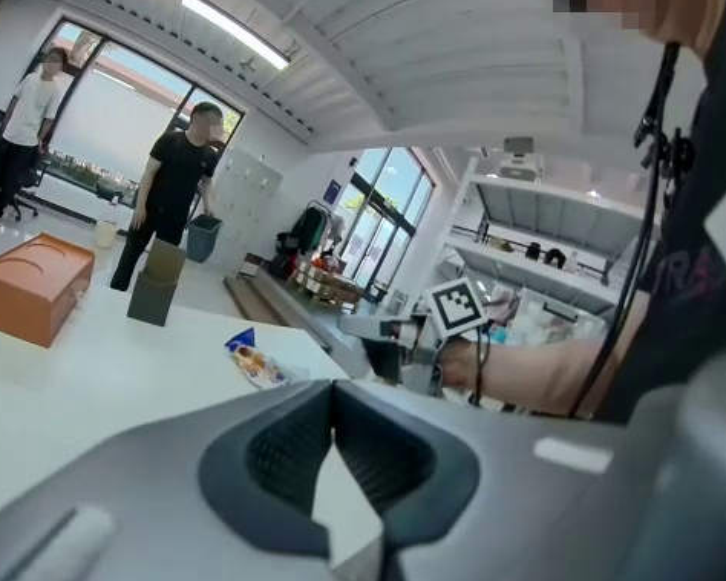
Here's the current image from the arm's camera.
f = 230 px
**Question:** From the camera's viewpoint, is the point at <423, 183> closer in than the point at <259, 92>? Yes or no?
**Answer:** no

**Question:** In this picture, how far from the camera is the point at <412, 198>, in metres?
**Answer:** 6.22

**Question:** If I'm looking through this camera, how far away is the point at <255, 140>, in metres?
**Answer:** 2.99

**Question:** More than 10 m between the camera and the point at <397, 241>? Yes or no?
**Answer:** no

**Question:** Under 4 m from the camera, the point at <435, 221>? Yes or no?
**Answer:** no

**Question:** what is distance of the point at <423, 230> to the camera
Use metres.
**Answer:** 6.69

